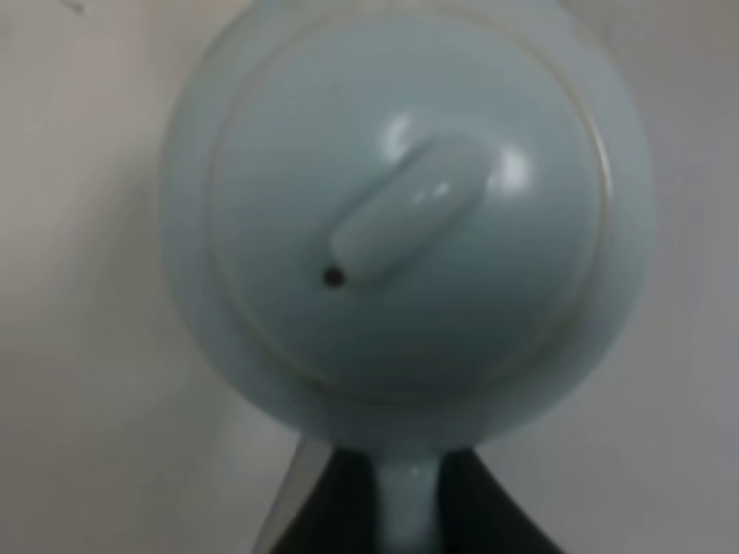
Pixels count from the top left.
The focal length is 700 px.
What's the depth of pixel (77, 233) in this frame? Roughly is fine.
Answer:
190 millimeters
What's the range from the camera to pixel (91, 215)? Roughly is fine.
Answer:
192 millimeters
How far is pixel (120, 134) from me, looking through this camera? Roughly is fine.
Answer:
193 millimeters
